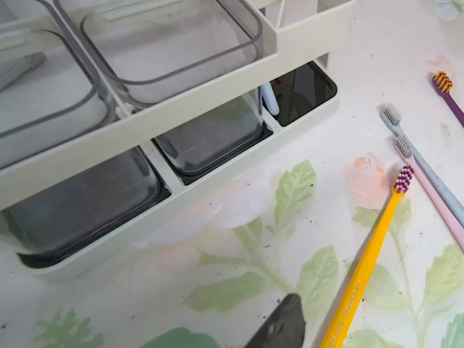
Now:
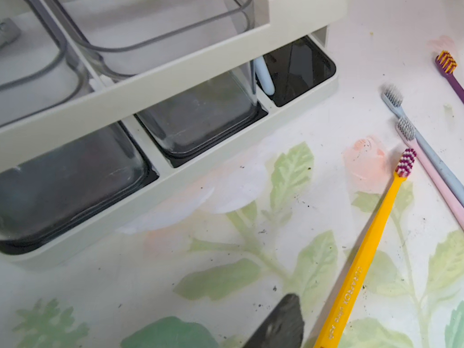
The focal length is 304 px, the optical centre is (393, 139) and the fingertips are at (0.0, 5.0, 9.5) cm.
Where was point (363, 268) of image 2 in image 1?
[362, 281]
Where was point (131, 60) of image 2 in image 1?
[153, 90]
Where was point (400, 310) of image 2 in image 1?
[398, 322]
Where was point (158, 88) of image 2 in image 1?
[175, 114]
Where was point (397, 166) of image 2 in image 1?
[395, 182]
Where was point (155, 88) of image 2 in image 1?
[172, 115]
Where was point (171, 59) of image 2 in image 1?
[188, 88]
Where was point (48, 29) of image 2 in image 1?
[80, 63]
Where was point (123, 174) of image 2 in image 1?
[139, 191]
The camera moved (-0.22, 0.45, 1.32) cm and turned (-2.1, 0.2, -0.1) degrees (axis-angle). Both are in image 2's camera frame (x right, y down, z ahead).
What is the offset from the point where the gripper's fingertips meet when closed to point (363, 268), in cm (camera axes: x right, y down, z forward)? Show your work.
In image 1: (362, 281)
Lens distortion: small
Corrected for the turn = (362, 281) rotated by (2.1, -0.2, 0.1) degrees = (361, 268)
Disparity in x = 361 − 363 = -2 px, too small to triangulate
Depth ≈ 20.7 cm
Right of the camera ≈ -2.1 cm
Down from the camera ≈ 8.2 cm
Offset = (right, down, depth) − fingertips = (-2.1, 8.2, 20.7) − (0.0, 5.0, 9.5) = (-2.1, 3.2, 11.2) cm
Between the fingers? no
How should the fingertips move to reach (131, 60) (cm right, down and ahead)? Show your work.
In image 1: (153, 90)
Lens distortion: small
Corrected for the turn = (153, 90) rotated by (2.1, -0.2, 0.1) degrees = (150, 78)
Disparity in x = 150 − 131 = 19 px
Pixels from centre = 150 − 393 = -243 px
Depth = (focal length × move right − pixels from centre × move ahead) ÷ disparity = (304 × (-0.22) − (-243) × 1.32) ÷ 19 = (-66.88 − (-320.76)) ÷ 19 = 253.88 ÷ 19 = 13.4 cm
Right of the camera ≈ -11.6 cm
Down from the camera ≈ -3.3 cm
Offset = (right, down, depth) − fingertips = (-11.6, -3.3, 13.4) − (0.0, 5.0, 9.5) = (-11.6, -8.3, 3.9) cm
Between the fingers? no
